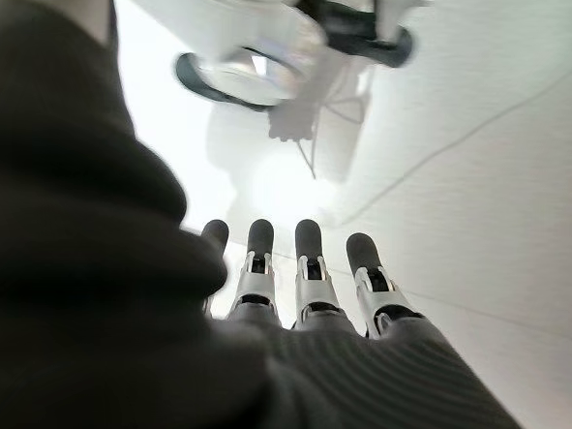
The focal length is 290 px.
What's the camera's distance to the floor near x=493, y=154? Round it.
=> Approx. 57cm.
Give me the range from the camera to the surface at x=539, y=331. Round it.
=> Approx. 63cm.
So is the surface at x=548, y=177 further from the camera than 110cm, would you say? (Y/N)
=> N.
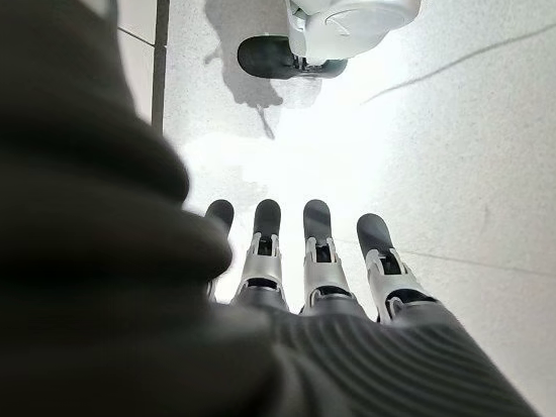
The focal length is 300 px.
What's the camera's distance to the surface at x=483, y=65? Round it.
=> Approx. 50cm.
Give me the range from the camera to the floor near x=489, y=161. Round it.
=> Approx. 54cm.
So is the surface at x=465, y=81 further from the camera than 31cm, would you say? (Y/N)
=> Y.
